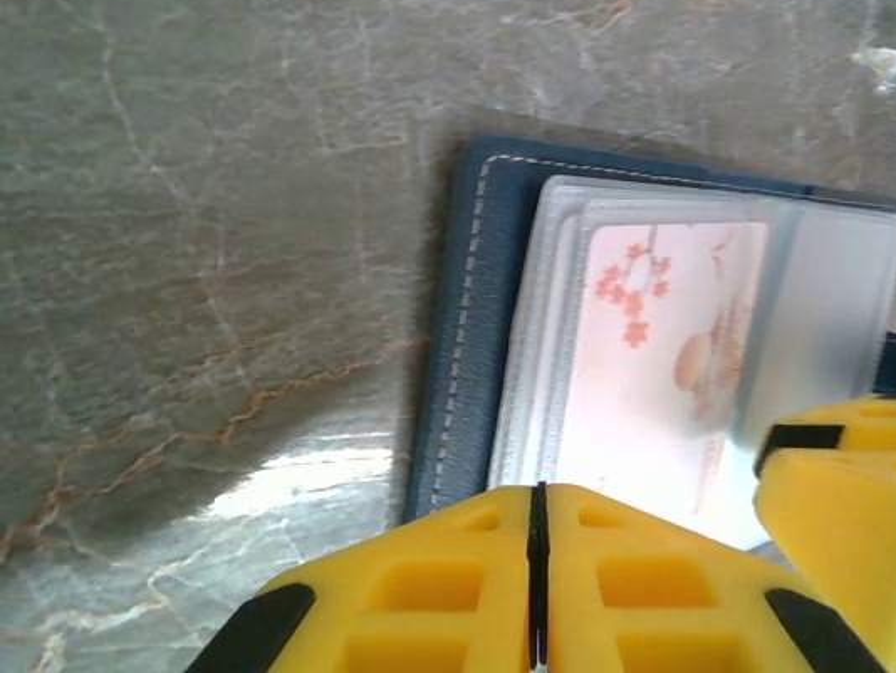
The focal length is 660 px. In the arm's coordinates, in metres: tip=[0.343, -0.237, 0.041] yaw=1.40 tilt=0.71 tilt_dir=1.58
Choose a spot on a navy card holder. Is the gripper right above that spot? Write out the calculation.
Navy card holder: pixel (457, 321)
Spot straight below the gripper: (447, 445)
Error right in the image ≈ 0.004 m
Error up in the image ≈ 0.021 m
Image right, in the arm's axes = (cos(yaw), sin(yaw)) = (cos(1.40), sin(1.40)) = (0.170, 0.985)
Image up, in the arm's axes = (-sin(yaw), cos(yaw)) = (-0.985, 0.170)
Move = error right × image right + error up × image up = 0.004 × (0.170, 0.985) + 0.021 × (-0.985, 0.170) = (-0.020, 0.008) m
New position = tip + move = (0.343, -0.237) + (-0.020, 0.008) = (0.323, -0.229) m
Distance to move = √((-0.020)² + 0.008²) = 0.022 m
Lined up (within 0.02 m)? 0.022 ≥ 0.02, so no
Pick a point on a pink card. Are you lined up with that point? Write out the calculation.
Pink card: pixel (665, 321)
Spot straight below the gripper: (447, 445)
Error right in the image ≈ 0.054 m
Error up in the image ≈ 0.007 m
Image right, in the arm's axes = (cos(yaw), sin(yaw)) = (cos(1.40), sin(1.40)) = (0.170, 0.985)
Image up, in the arm's axes = (-sin(yaw), cos(yaw)) = (-0.985, 0.170)
Move = error right × image right + error up × image up = 0.054 × (0.170, 0.985) + 0.007 × (-0.985, 0.170) = (0.002, 0.054) m
New position = tip + move = (0.343, -0.237) + (0.002, 0.054) = (0.345, -0.183) m
Distance to move = √(0.002² + 0.054²) = 0.054 m
Lined up (within 0.02 m)? 0.054 ≥ 0.02, so no
